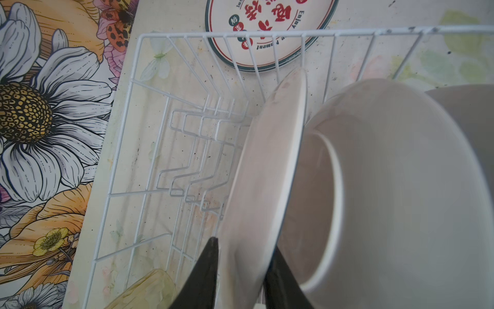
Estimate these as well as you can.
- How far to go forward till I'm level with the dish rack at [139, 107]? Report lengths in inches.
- 12.6 inches.
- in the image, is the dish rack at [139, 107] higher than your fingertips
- Yes.
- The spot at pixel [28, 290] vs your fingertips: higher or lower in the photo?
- Lower.
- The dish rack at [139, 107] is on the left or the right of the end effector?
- Left.
